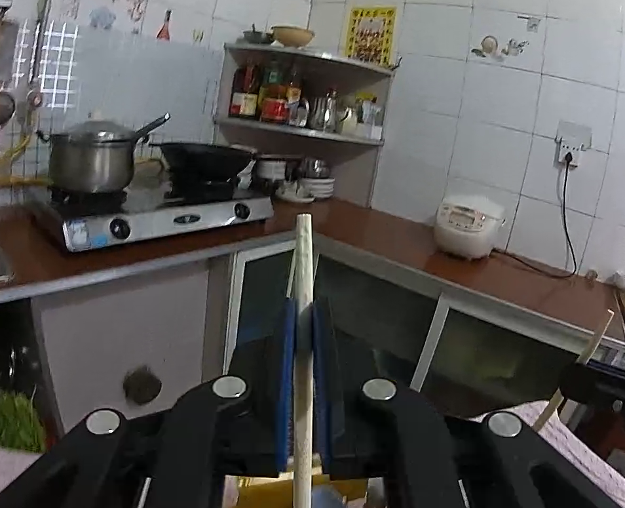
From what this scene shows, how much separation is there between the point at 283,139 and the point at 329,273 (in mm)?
770

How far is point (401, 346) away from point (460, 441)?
128.3 cm

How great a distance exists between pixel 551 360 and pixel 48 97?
1.748m

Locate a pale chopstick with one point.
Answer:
[303, 265]

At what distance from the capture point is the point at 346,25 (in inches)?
69.65

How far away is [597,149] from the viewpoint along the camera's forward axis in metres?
1.250

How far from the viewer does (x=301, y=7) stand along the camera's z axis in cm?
181.1

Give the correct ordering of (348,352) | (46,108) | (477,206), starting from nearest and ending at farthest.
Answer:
(348,352) → (46,108) → (477,206)

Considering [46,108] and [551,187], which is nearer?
[46,108]

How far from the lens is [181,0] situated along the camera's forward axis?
128.6cm

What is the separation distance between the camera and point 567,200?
136.3cm

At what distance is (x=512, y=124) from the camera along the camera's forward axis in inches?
56.51

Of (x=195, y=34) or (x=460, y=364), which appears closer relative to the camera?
(x=460, y=364)

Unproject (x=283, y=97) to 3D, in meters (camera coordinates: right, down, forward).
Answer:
(-0.122, -0.654, 1.614)

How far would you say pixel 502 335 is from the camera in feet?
3.574

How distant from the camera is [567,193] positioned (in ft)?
4.457

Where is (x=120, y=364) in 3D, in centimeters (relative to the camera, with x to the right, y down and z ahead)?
(-53.5, 32.3, 102.6)

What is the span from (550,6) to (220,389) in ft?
5.945
